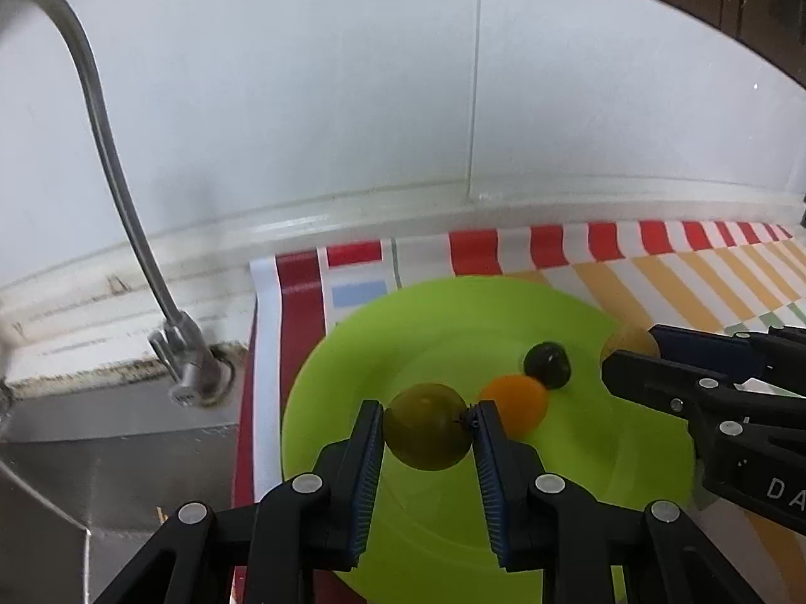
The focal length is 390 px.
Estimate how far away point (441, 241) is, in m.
0.302
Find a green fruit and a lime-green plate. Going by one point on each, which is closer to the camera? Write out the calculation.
Green fruit: pixel (426, 435), depth ≈ 10.6 cm
Lime-green plate: pixel (430, 566), depth ≈ 13.7 cm
Comparison: 10.6 < 13.7
Closer: green fruit
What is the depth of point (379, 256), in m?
0.293
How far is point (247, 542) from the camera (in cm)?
6.4
